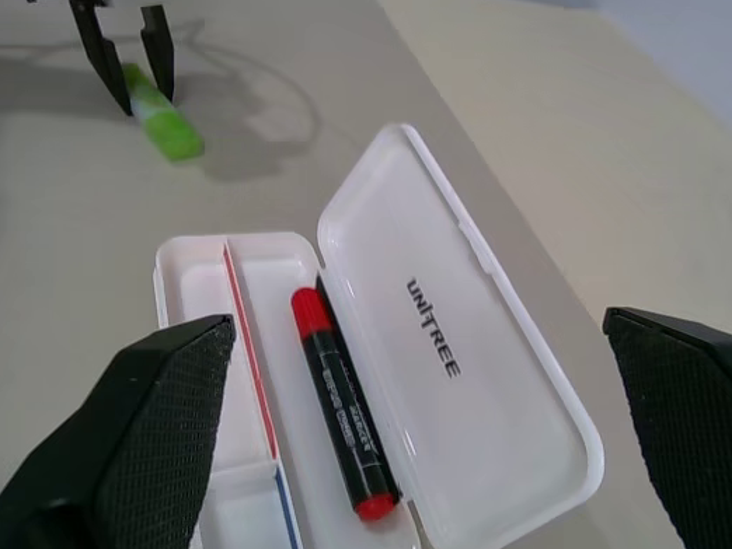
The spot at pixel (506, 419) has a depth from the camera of 204 mm.
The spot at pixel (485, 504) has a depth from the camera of 205 mm.
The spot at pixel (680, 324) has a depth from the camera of 83 mm.
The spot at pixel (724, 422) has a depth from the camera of 68 mm.
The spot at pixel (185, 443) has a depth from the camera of 78 mm.
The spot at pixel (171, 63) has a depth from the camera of 388 mm.
